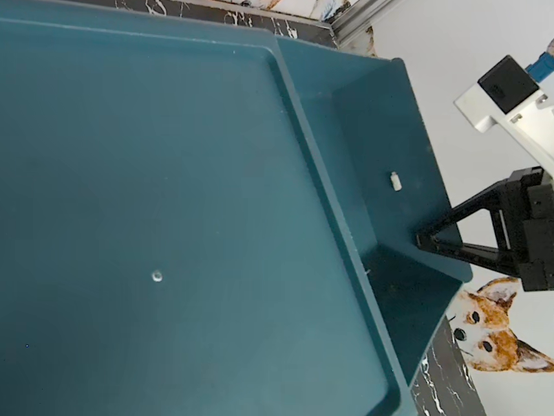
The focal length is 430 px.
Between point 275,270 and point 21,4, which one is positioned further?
point 275,270

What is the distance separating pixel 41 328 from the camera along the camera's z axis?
0.349 ft

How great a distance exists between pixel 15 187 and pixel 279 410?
107 mm

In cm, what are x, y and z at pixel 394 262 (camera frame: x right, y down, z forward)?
(9.9, 4.5, 39.4)

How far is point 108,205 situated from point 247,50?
0.101 m

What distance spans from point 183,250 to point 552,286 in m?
0.263

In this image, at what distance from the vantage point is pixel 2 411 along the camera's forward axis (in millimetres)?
95

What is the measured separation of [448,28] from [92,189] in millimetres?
739

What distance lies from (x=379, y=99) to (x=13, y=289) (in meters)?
0.327

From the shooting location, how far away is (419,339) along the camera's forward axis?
0.297 meters

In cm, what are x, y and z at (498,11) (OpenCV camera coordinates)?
(32.6, -27.6, 68.9)

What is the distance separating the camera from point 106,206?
0.130m

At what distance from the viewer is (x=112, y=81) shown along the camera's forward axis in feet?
0.477

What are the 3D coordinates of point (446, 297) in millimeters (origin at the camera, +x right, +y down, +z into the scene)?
(126, 63, 346)

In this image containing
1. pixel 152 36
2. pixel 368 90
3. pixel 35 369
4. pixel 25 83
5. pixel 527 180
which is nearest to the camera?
pixel 35 369

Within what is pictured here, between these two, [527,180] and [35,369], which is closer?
[35,369]

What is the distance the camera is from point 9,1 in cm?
12.3

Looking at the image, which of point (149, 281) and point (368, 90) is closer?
point (149, 281)

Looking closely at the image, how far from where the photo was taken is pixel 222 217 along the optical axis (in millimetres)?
159

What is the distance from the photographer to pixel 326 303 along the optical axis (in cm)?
18.4

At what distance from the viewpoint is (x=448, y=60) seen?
742 millimetres

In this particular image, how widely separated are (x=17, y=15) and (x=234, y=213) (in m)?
0.094

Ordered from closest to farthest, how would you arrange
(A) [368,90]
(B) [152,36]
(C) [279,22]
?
(B) [152,36] < (A) [368,90] < (C) [279,22]
